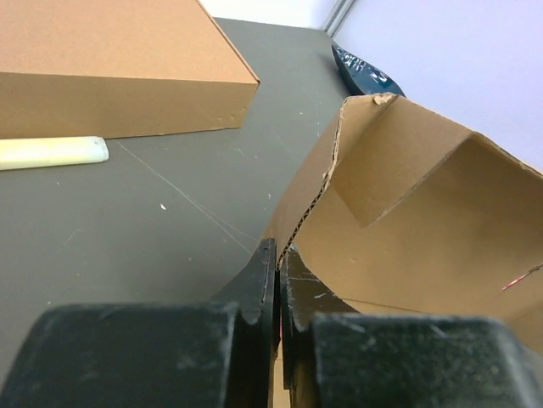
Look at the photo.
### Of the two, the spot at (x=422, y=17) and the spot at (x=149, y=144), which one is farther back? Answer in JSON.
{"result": "spot at (x=422, y=17)"}

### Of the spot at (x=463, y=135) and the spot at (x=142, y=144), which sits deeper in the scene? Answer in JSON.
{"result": "spot at (x=142, y=144)"}

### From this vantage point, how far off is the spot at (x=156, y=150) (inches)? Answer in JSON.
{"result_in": 12.4}

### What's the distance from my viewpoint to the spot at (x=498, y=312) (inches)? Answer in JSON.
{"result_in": 12.8}

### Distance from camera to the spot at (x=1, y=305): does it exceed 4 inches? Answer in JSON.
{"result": true}

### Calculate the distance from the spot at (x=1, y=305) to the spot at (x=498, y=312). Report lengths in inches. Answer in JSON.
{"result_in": 16.0}

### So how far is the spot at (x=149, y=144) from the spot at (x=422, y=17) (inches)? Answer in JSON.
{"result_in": 25.4}

